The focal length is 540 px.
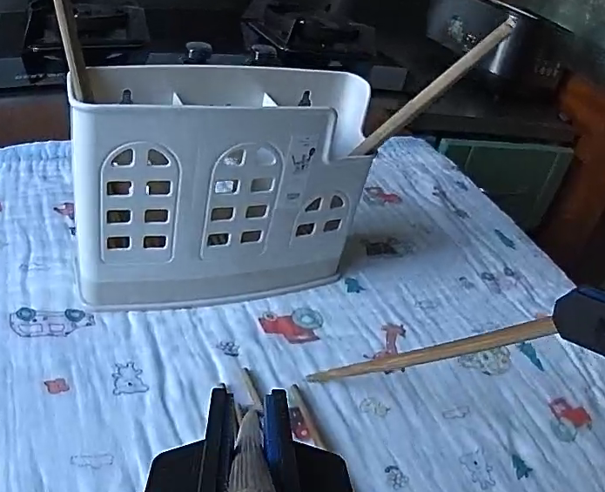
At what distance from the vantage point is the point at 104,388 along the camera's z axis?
11.00 inches

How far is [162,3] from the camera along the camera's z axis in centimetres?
103.2

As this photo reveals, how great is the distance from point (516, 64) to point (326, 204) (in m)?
0.822

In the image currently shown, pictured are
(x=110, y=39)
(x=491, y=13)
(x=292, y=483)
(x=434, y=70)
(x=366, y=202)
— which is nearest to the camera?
(x=292, y=483)

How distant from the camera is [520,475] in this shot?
0.960ft

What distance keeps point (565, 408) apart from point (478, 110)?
71.2 cm

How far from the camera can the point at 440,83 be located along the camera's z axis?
0.293 meters

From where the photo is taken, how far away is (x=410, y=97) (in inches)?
35.17

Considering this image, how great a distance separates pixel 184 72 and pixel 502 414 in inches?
11.89

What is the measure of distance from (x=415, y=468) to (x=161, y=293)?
192 millimetres

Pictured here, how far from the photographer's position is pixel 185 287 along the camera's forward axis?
1.127 feet

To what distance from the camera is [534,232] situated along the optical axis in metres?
1.201

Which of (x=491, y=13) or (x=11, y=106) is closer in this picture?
(x=11, y=106)

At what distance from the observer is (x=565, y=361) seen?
0.390m

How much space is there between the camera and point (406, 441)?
29.9 centimetres

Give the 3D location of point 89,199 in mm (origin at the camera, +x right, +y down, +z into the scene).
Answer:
(-118, -27, 282)

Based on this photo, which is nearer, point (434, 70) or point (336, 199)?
point (336, 199)

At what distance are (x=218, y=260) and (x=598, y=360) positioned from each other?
0.323 meters

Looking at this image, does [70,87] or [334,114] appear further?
[334,114]

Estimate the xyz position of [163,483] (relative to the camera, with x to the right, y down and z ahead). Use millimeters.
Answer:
(-24, 42, 86)

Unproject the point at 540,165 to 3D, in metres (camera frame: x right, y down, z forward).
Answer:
(0.488, -0.166, 1.018)

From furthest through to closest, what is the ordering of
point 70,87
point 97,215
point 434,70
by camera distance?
point 434,70 → point 97,215 → point 70,87

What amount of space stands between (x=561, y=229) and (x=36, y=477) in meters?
1.185
